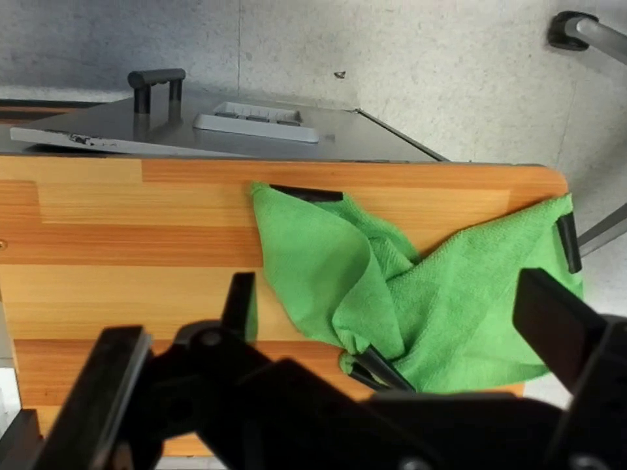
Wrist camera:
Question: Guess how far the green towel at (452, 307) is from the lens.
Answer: roughly 343mm

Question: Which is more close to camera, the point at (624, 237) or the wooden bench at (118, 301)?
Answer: the wooden bench at (118, 301)

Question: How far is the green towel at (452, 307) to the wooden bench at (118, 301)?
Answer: roughly 239mm

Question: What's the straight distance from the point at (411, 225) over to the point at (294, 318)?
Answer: roughly 107mm

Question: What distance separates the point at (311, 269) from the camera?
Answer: roughly 331mm

